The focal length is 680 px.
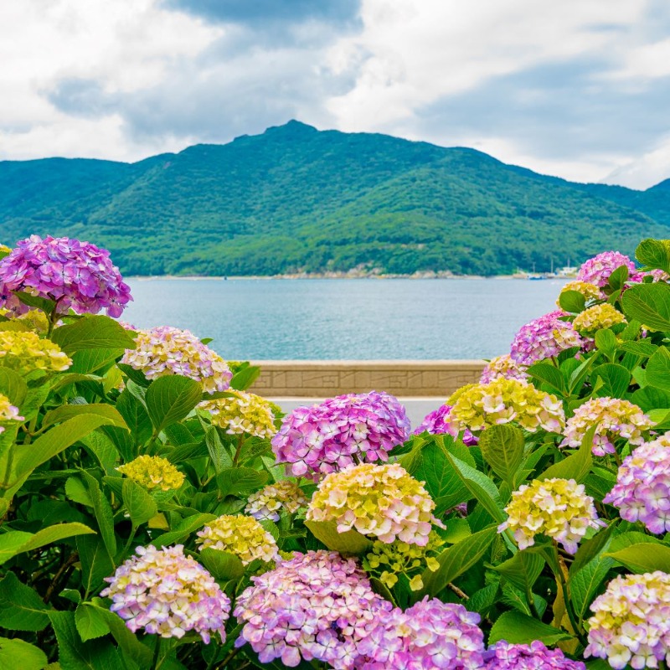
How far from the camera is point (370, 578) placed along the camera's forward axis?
106 cm

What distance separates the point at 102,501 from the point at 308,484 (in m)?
0.53

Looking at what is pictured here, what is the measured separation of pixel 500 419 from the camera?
1.33 meters

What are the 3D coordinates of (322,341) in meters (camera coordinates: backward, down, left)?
(-43.69, 0.40, 0.78)

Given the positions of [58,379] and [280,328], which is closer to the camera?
[58,379]

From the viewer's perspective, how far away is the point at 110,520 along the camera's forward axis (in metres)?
1.13

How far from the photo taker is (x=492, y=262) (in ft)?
249

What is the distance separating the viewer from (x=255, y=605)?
38.6 inches

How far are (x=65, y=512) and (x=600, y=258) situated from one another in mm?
2517

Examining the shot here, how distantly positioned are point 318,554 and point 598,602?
431 mm

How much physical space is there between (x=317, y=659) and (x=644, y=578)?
47 centimetres

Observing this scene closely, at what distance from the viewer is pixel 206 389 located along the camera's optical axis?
152 centimetres

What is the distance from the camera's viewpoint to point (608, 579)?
1.09 meters

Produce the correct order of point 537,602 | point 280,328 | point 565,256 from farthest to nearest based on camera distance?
point 565,256, point 280,328, point 537,602

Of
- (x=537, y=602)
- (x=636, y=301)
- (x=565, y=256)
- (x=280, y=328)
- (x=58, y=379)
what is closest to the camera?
(x=537, y=602)

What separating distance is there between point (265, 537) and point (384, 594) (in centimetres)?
22

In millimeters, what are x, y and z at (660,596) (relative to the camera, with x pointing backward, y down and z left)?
(-847, 324, -403)

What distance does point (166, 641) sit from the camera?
3.31 feet

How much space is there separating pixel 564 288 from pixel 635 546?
204cm

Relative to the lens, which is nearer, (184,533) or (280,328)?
(184,533)

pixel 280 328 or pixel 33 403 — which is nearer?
pixel 33 403

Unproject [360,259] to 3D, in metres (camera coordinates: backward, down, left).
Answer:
(-78.81, -8.74, -2.95)

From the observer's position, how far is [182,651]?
1.16 meters
